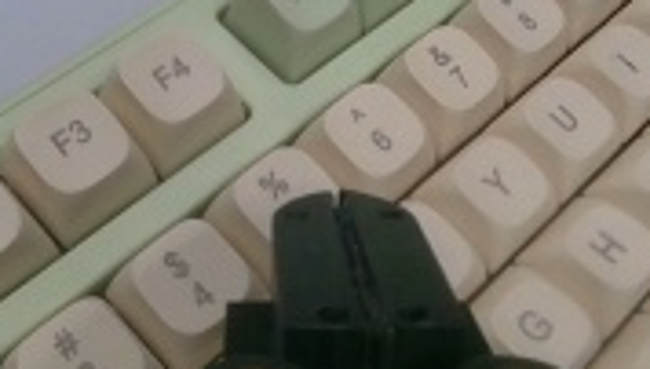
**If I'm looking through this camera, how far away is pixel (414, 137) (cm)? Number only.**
12.4

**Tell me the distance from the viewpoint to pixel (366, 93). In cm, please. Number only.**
12.5

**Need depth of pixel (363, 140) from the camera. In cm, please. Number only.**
12.1

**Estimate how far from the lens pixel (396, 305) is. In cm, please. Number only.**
7.7

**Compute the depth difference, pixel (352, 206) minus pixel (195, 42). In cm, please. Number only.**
-2.6

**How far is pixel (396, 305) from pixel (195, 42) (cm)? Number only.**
6.2

